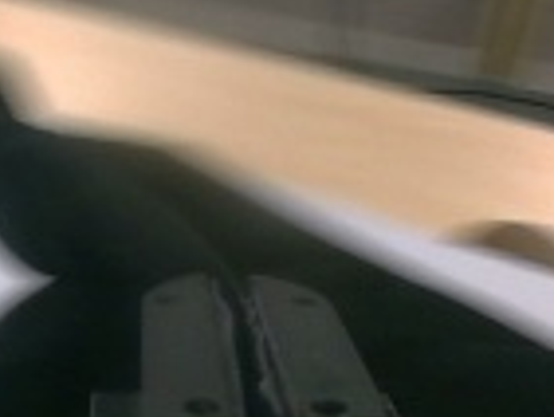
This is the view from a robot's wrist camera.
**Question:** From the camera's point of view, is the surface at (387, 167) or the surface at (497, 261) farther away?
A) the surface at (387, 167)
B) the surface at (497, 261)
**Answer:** A)

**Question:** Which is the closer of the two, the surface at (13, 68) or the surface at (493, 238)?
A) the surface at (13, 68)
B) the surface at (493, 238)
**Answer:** B)

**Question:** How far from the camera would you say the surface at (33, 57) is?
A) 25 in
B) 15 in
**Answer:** B)

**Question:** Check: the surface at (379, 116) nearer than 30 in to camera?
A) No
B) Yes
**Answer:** B)

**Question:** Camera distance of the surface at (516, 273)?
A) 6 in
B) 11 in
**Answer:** B)

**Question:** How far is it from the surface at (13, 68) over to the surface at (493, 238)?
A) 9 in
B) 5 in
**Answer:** A)

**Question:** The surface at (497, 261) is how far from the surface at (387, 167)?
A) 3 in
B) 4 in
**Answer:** A)

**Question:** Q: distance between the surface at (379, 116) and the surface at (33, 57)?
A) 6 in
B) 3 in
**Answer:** A)

